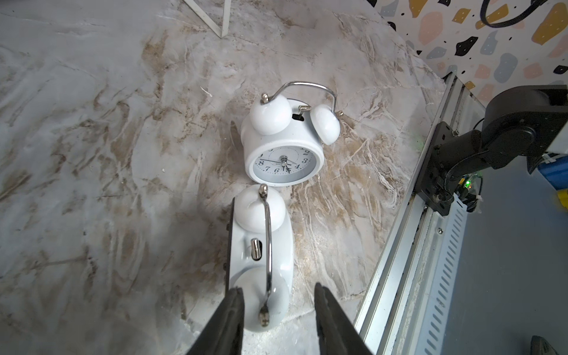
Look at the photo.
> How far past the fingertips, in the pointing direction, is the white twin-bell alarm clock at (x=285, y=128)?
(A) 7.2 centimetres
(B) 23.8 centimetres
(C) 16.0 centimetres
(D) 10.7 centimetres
(D) 10.7 centimetres
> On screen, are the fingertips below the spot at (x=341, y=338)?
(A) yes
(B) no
(B) no
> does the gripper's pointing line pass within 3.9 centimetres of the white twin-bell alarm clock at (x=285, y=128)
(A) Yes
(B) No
(B) No
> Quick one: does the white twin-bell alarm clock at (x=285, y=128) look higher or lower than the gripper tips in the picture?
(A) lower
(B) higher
(B) higher
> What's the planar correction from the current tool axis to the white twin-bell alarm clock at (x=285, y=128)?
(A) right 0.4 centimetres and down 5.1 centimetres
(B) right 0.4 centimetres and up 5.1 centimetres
(B) right 0.4 centimetres and up 5.1 centimetres
